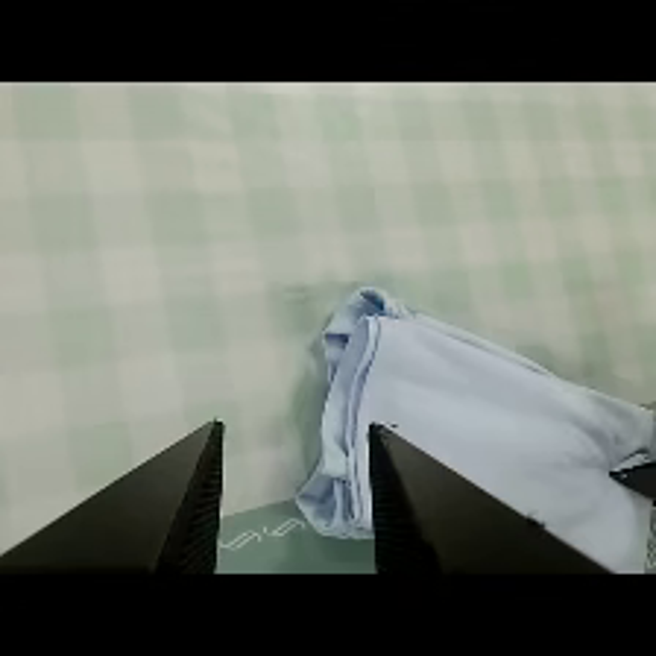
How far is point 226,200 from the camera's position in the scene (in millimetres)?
518

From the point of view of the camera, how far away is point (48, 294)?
0.451 metres

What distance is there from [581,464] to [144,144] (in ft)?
1.467

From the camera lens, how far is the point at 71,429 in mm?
444

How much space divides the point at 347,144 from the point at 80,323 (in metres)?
0.261

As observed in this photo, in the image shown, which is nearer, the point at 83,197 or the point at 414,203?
the point at 83,197

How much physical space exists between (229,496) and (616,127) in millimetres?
557

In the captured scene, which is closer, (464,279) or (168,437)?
(168,437)

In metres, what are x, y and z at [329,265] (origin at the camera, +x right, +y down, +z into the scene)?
(0.019, -0.058, 0.548)

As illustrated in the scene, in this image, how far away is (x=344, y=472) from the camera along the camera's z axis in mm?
522

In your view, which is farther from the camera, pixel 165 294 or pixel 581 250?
pixel 581 250

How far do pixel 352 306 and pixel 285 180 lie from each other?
110 millimetres

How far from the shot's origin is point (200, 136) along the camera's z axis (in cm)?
51.8

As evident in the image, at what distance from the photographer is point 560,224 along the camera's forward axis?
0.669m

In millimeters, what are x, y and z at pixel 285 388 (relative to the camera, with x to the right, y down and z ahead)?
(-15, 36, 514)

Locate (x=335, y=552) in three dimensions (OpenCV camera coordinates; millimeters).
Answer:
(22, 154, 509)

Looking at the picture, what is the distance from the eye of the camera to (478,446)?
0.575 metres

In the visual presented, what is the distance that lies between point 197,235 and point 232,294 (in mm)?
49

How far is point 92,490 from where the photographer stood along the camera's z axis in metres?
0.443

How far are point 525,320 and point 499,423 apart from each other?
10.2 centimetres

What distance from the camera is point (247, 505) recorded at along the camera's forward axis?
0.487m
